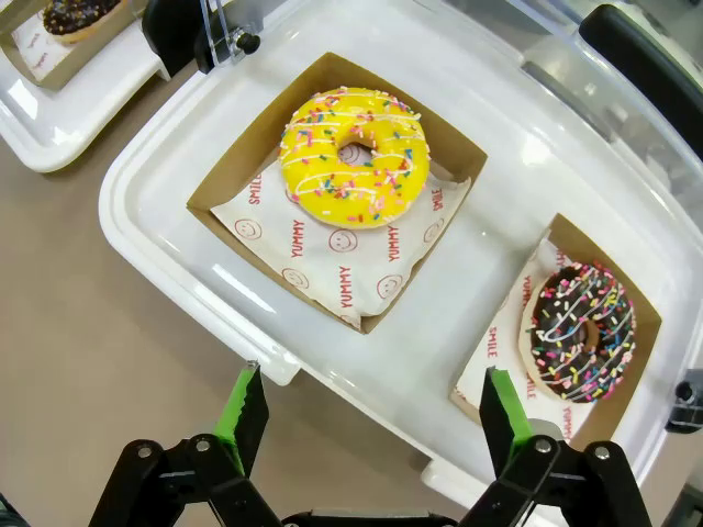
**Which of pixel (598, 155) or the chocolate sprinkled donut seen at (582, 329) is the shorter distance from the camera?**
The nearer one is the chocolate sprinkled donut seen at (582, 329).

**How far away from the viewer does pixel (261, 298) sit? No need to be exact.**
Roughly 9 inches.

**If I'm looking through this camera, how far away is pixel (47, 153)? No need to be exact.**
9 inches, roughly.

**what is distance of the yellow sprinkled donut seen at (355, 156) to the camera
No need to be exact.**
It's 10 inches away.

